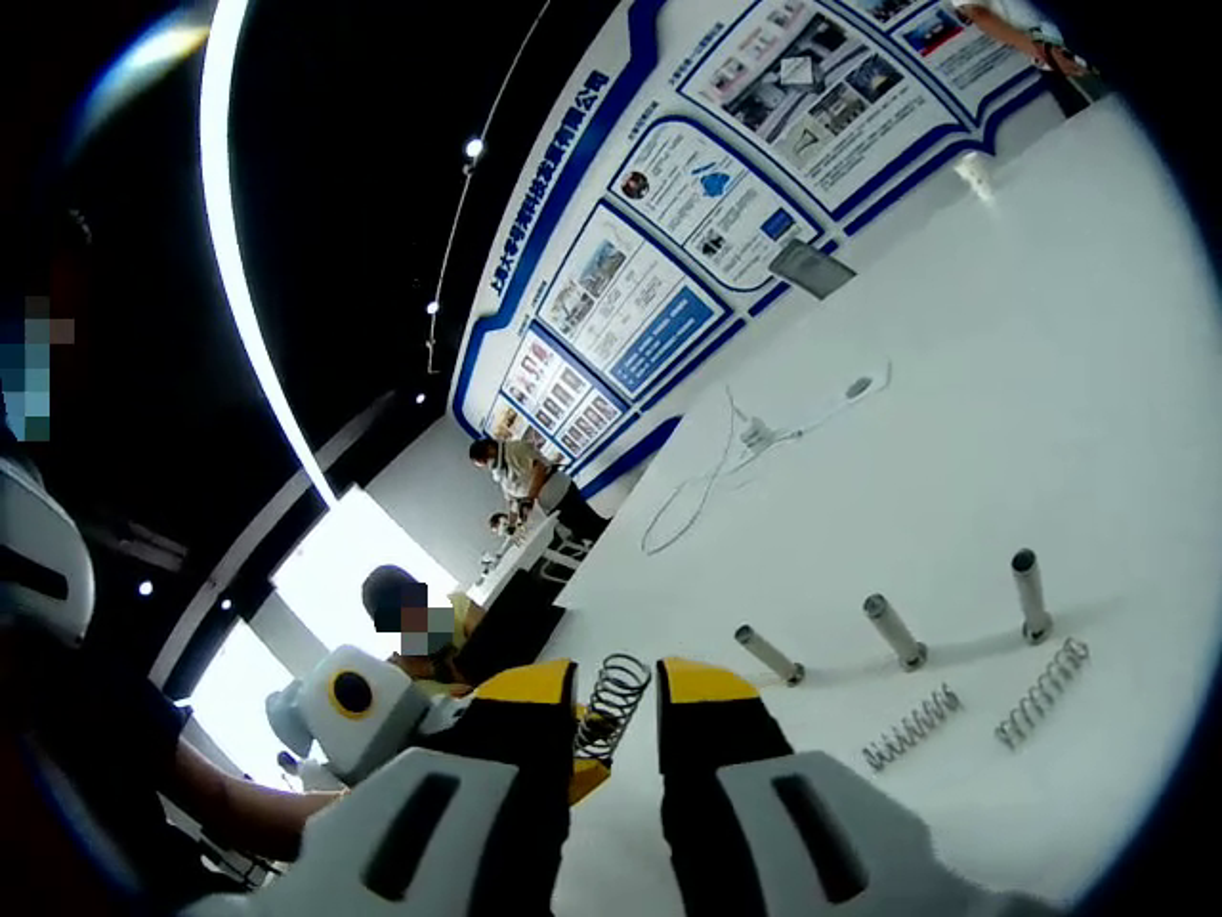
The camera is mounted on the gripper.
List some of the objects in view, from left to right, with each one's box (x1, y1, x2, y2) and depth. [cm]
white cable: [640, 361, 890, 556], 41.2 cm
metal cylinder: [735, 625, 806, 686], 21.3 cm
metal cylinder: [863, 594, 928, 672], 14.7 cm

